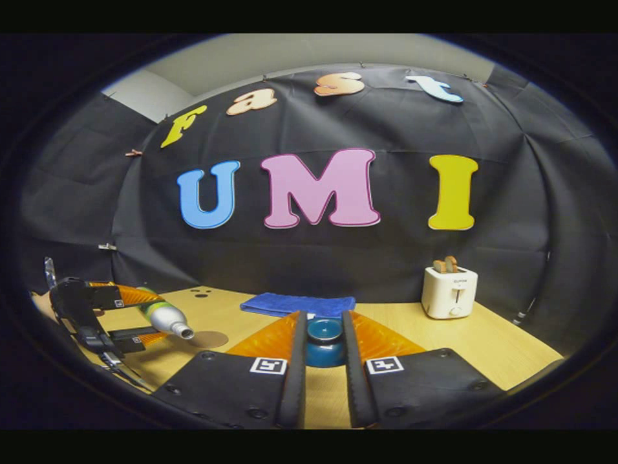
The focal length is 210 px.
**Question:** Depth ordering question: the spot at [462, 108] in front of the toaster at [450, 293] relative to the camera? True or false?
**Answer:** false

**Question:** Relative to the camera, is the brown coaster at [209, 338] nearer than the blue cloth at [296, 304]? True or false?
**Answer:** true

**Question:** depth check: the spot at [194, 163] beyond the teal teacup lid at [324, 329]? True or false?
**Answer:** true

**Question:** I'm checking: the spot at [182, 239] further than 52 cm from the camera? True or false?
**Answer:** true

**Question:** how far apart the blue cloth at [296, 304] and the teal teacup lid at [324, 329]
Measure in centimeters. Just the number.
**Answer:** 53.8

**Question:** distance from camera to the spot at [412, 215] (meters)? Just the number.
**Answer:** 0.539

